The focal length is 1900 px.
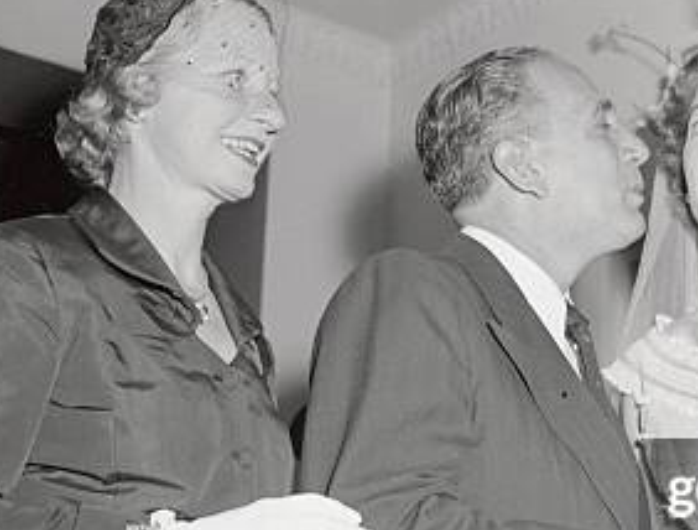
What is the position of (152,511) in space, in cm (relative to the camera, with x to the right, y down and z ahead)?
(-17, 21, 165)

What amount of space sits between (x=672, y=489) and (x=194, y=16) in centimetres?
62

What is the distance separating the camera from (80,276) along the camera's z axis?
172 cm

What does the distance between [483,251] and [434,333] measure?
10cm

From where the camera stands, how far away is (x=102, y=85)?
1.78m

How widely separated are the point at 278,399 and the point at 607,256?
33cm

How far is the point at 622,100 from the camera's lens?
5.71 ft

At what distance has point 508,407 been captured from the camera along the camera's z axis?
166cm

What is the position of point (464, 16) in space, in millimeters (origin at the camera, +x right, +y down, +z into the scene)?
(108, -232, 1778)

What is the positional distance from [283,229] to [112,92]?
204mm

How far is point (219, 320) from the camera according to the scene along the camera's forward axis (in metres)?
1.74

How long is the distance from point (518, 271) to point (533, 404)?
14cm

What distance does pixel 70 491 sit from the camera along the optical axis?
1.65 metres

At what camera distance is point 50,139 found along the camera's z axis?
5.82 ft

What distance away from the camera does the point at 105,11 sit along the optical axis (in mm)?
1780

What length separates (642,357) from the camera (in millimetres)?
1705

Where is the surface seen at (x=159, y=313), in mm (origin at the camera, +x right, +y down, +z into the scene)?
(-169, 43, 1717)

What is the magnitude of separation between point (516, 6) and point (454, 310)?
0.98ft
